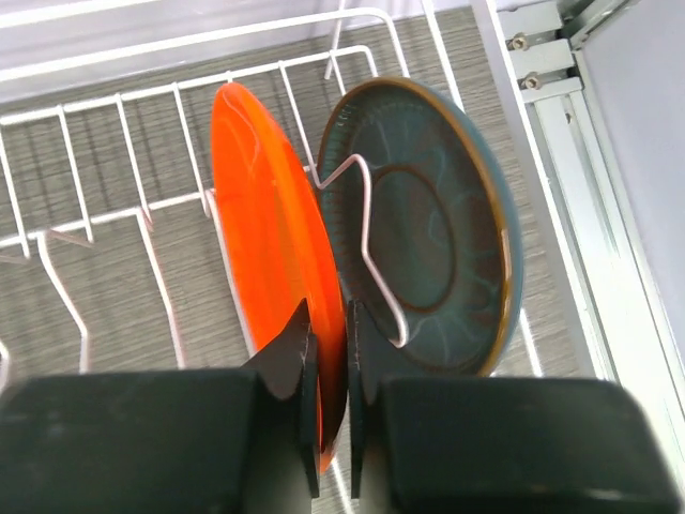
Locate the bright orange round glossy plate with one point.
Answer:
(269, 214)

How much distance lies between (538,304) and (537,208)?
6.4 centimetres

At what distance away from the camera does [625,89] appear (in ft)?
1.001

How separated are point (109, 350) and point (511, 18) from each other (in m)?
0.345

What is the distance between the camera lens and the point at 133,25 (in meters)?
0.199

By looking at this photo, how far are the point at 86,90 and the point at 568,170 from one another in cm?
31.8

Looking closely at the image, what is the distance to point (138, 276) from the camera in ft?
0.781

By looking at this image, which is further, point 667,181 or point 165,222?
point 667,181

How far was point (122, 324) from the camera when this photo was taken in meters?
0.235

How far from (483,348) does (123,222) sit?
20.4 cm

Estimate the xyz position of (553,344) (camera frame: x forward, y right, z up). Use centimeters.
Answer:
(27.3, 13.7, -5.7)

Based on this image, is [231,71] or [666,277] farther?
[666,277]

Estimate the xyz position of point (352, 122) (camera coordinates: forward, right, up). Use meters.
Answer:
(0.198, 0.004, 0.063)

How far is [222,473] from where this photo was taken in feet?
0.115

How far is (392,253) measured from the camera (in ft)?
0.650

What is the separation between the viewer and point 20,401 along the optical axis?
33 millimetres

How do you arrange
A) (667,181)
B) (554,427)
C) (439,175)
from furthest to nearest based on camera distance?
(667,181), (439,175), (554,427)

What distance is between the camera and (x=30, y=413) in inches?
1.27
